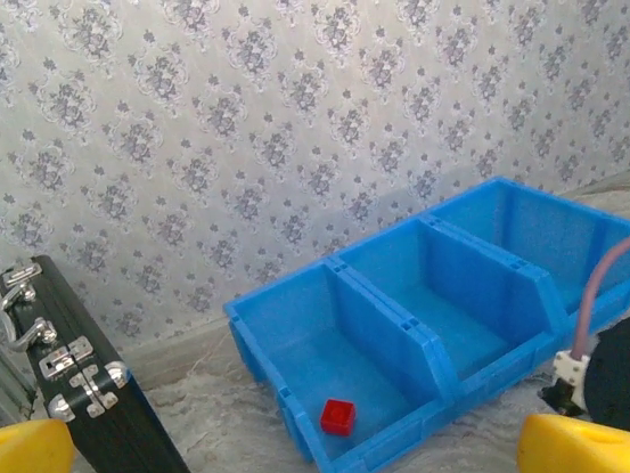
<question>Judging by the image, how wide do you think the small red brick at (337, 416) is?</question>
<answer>3.9 centimeters</answer>
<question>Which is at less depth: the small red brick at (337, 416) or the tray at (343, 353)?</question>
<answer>the small red brick</answer>
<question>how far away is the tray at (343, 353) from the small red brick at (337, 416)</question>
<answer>11.5 centimeters</answer>
